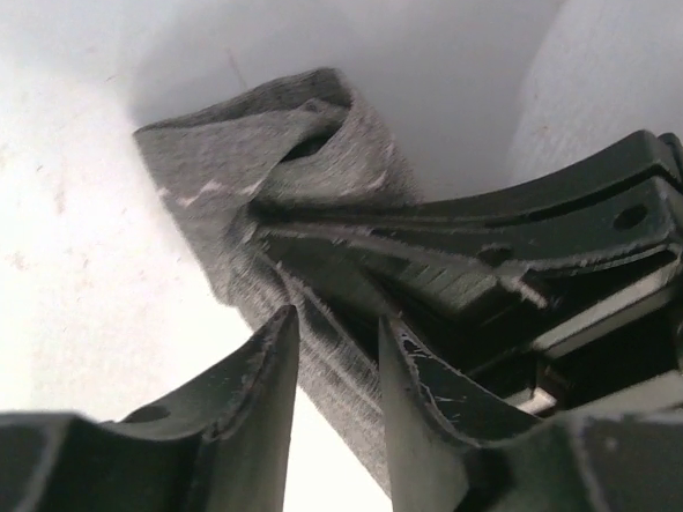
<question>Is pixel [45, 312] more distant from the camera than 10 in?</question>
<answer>nope</answer>
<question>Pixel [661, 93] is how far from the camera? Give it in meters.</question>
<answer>~0.186 m</answer>
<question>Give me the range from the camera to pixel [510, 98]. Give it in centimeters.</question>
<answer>~17.7 cm</answer>
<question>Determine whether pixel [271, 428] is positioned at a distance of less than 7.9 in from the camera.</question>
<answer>yep</answer>
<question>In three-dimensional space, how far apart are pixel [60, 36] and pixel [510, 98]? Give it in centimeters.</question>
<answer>~14.6 cm</answer>
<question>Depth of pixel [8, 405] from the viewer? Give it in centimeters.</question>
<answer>~21.4 cm</answer>
